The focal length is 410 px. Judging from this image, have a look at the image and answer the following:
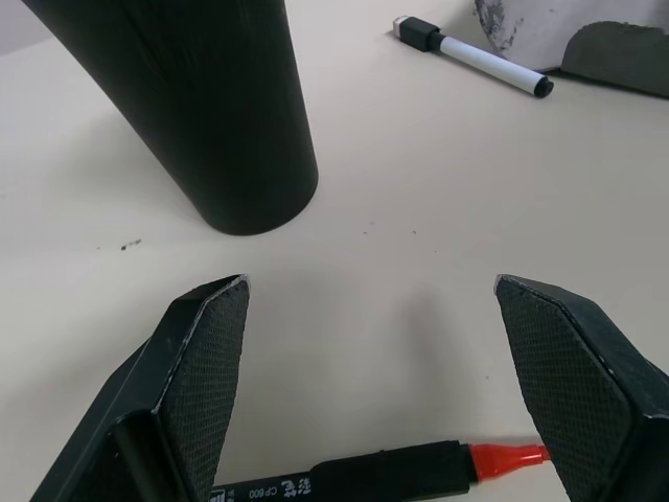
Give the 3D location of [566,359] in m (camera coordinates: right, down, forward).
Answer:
(0.040, 0.018, 0.071)

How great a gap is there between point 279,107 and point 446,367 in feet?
0.348

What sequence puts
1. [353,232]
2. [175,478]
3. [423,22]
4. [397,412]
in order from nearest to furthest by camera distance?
[175,478], [397,412], [353,232], [423,22]

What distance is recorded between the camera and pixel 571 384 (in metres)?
0.069

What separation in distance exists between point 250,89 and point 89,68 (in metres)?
0.048

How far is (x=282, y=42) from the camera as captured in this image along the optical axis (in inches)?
5.50

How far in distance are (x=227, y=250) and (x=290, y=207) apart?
0.032 meters

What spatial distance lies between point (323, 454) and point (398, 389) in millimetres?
28

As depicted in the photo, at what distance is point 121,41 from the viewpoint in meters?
0.110

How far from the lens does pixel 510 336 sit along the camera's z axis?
3.80 inches

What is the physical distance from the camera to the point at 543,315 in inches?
3.11

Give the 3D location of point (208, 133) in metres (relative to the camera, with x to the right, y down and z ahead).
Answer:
(-0.042, -0.040, 0.139)

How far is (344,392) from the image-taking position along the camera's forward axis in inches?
4.92

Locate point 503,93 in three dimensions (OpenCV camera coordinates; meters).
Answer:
(0.083, -0.079, 0.205)

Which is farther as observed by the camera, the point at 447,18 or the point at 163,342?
the point at 447,18

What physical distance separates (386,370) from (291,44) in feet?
0.382

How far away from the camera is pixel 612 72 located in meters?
0.198

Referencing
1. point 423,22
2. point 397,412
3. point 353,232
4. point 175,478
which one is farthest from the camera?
point 423,22

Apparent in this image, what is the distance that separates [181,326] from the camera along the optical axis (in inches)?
2.75

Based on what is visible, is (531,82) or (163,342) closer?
(163,342)

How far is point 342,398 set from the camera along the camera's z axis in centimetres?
12.4

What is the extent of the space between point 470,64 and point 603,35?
61 millimetres

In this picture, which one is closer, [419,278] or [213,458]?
[213,458]
